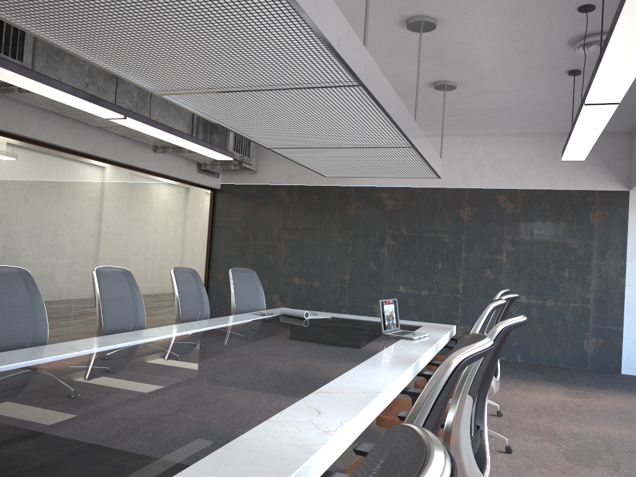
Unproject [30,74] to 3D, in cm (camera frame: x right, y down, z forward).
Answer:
(-205, -117, 393)

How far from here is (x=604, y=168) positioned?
25.6 ft

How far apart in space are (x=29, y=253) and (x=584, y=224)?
726 centimetres

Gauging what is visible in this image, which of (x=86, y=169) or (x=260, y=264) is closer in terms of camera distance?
(x=86, y=169)

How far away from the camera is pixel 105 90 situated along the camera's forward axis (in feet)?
18.9

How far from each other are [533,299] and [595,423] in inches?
127

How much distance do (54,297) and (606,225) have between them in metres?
7.37

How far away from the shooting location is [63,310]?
22.2 ft

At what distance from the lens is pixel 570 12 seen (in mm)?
4266

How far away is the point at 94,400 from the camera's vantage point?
2.05 metres

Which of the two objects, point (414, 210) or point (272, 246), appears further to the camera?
point (272, 246)

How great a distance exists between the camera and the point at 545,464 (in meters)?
3.82

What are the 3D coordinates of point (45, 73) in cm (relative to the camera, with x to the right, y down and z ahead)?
(-249, -151, 503)

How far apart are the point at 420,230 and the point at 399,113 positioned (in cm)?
492

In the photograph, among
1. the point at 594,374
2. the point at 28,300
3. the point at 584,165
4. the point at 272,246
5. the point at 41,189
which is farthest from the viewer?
the point at 272,246

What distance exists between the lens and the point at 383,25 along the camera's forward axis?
472 centimetres

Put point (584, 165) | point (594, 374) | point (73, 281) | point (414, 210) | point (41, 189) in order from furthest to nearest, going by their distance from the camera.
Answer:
point (414, 210)
point (584, 165)
point (594, 374)
point (73, 281)
point (41, 189)

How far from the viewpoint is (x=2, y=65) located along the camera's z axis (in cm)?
371

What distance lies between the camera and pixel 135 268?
800 centimetres

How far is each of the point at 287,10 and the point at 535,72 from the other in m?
4.20

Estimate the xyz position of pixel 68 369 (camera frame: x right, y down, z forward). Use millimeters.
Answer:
(-1147, 602, 2534)

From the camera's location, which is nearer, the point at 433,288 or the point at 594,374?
the point at 594,374

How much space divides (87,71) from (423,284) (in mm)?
5541
